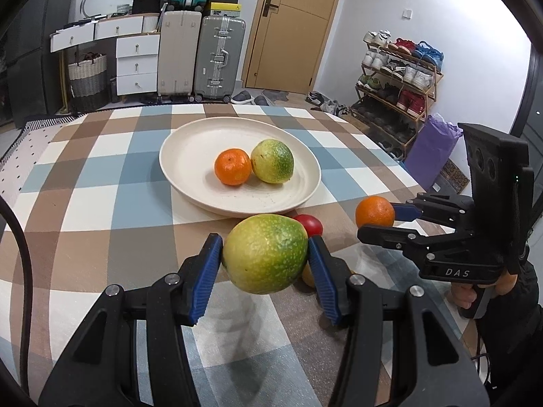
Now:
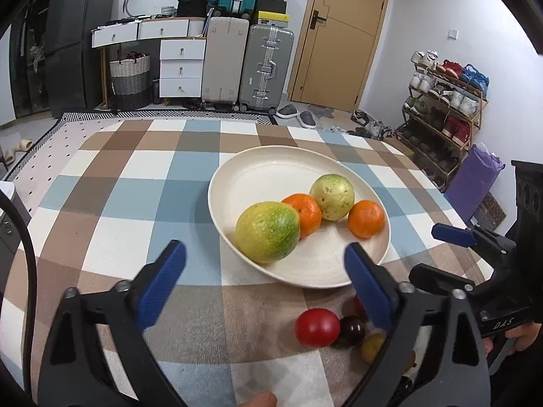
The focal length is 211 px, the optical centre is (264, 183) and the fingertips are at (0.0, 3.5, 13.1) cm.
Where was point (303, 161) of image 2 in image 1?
[242, 128]
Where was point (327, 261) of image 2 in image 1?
[262, 201]
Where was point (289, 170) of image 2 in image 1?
[229, 136]
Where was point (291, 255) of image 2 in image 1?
[231, 196]
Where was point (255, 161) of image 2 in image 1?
[199, 130]
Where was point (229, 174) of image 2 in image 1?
[178, 141]
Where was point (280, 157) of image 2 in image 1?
[222, 126]
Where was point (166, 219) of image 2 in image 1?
[128, 182]
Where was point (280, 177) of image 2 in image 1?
[223, 142]
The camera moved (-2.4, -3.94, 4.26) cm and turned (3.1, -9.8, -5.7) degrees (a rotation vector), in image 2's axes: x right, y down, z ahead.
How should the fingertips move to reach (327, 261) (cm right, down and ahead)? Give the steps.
In image 1: (262, 201)
Lens distortion: too large to triangulate
Depth by eye ≈ 18.2 cm
Right of the camera ≈ 5.9 cm
Down from the camera ≈ 7.3 cm
Offset = (right, down, depth) − fingertips = (5.9, 7.3, 18.2) − (0.0, 3.5, 13.1) = (5.9, 3.8, 5.1) cm
Between the fingers? no
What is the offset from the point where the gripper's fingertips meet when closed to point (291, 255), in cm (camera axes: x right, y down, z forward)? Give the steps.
In image 1: (231, 196)
Lens distortion: small
Corrected for the turn = (231, 196) rotated by (-3.1, 9.8, 5.7) degrees = (266, 206)
Shift in y = 206 − 255 = -49 px
Pixels from centre = 206 − 183 = 23 px
Depth = (focal length × move down − pixels from centre × move ahead) ÷ shift = (211 × (-3.94) − 23 × 4.26) ÷ (-49) = (-831.34 − 97.98) ÷ (-49) = -929.32 ÷ (-49) = 19.0 cm
Right of the camera ≈ 2.6 cm
Down from the camera ≈ 6.8 cm
Offset = (right, down, depth) − fingertips = (2.6, 6.8, 19.0) − (0.0, 3.5, 13.1) = (2.6, 3.3, 5.9) cm
Between the fingers? no
